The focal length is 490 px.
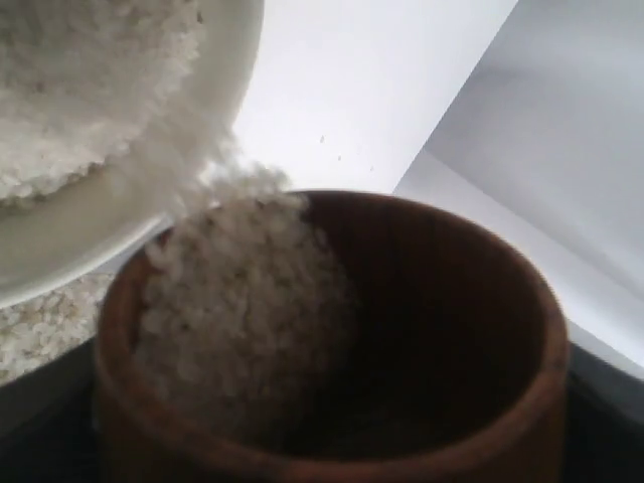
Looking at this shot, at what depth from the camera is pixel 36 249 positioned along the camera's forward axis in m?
0.134

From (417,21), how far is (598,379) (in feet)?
1.059

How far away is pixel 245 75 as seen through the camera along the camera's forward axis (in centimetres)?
15.4

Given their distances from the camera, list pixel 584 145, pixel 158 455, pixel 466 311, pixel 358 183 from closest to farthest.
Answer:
pixel 158 455 → pixel 466 311 → pixel 358 183 → pixel 584 145

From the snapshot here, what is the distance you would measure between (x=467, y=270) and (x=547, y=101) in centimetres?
53.8

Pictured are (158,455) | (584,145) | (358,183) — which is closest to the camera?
(158,455)

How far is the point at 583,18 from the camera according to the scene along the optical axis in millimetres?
568

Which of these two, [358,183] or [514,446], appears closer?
[514,446]

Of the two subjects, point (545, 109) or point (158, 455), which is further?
point (545, 109)

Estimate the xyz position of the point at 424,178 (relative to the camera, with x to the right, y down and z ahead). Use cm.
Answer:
(12.2, -5.1, 58.5)

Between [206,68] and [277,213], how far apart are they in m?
0.067

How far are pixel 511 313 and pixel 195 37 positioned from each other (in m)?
0.115

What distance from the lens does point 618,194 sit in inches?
20.59

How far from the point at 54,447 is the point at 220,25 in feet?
0.385

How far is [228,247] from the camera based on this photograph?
103 mm

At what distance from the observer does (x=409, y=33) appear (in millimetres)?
353

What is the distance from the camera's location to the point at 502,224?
55.2 centimetres

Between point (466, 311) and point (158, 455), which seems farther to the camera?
point (466, 311)

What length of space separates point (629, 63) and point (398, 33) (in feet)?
1.140

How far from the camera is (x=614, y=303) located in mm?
502

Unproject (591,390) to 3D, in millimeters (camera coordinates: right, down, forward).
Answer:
(41, 25, 75)

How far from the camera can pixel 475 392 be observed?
0.107 m

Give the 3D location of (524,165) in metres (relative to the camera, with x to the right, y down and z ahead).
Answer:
(0.230, -0.064, 0.564)
